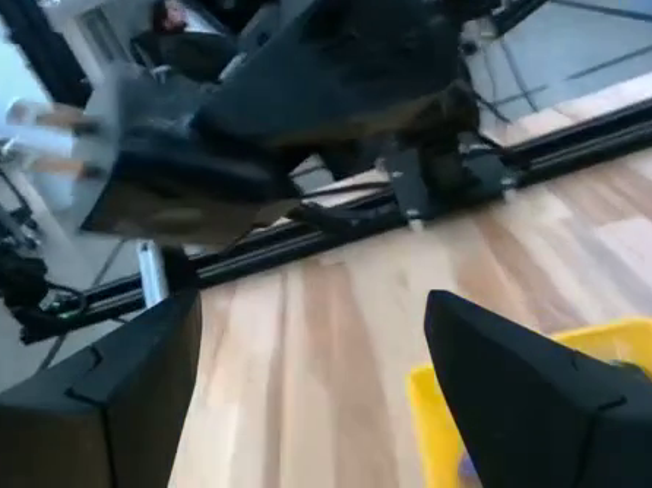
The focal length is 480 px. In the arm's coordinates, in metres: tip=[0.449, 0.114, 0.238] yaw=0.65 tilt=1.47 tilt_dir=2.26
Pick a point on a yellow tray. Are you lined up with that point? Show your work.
Yellow tray: at (636, 341)
Where the gripper would land if it went straight down: below the picture
Gap right in the picture ~ 0.144 m
Gap up in the picture ~ 0.135 m
Picture right, in the arm's axes = (cos(yaw), sin(yaw)) = (cos(0.65), sin(0.65)) = (0.796, 0.605)
Picture up, in the arm's axes = (-sin(yaw), cos(yaw)) = (-0.605, 0.796)
Move = gap right * picture right + gap up * picture up = 0.144 * (0.796, 0.605) + 0.135 * (-0.605, 0.796) = (0.033, 0.195) m
Goal = tip + move = (0.449, 0.114) + (0.033, 0.195) = (0.482, 0.309) m
Distance to move = sqrt(0.033**2 + 0.195**2) = 0.198 m
Lined up (within 0.02 m)? 0.198 >= 0.02, so no
